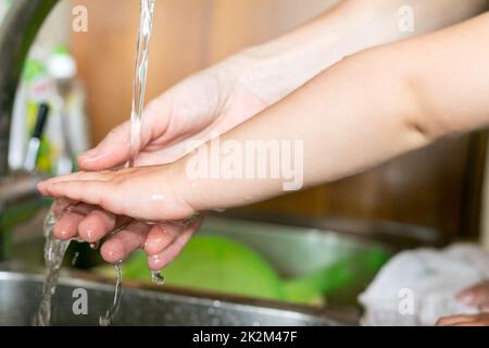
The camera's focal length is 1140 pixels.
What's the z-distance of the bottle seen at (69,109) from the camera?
About 1.60 meters

